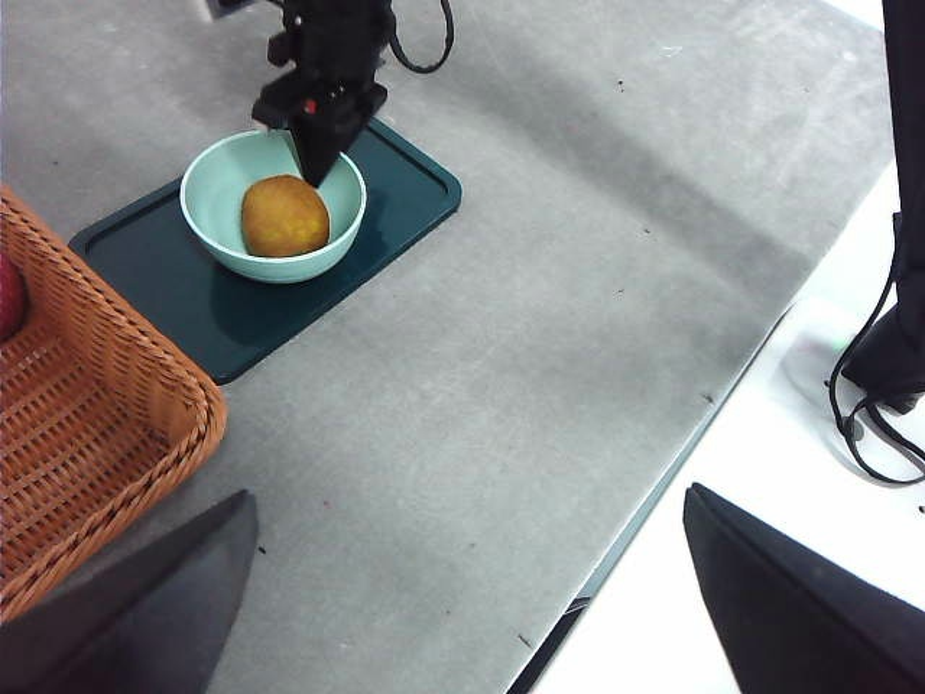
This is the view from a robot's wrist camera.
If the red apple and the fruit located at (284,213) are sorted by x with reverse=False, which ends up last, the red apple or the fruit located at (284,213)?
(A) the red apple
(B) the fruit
B
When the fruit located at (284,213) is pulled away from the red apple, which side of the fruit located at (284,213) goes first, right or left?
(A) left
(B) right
B
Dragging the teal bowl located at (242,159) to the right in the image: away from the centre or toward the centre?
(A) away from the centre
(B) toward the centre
B
